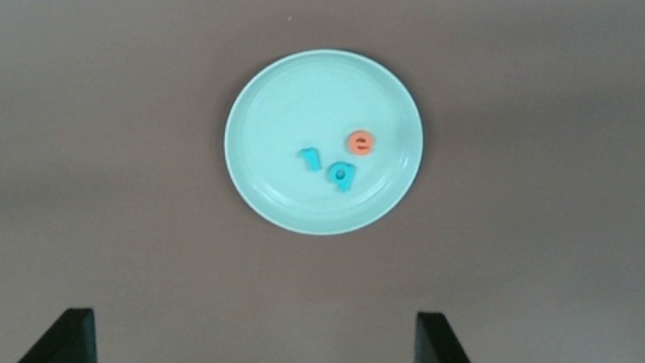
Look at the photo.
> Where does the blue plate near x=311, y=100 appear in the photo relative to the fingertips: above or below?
Above.
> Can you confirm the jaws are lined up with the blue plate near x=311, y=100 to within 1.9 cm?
no
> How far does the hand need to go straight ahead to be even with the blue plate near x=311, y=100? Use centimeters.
40.1 cm forward.
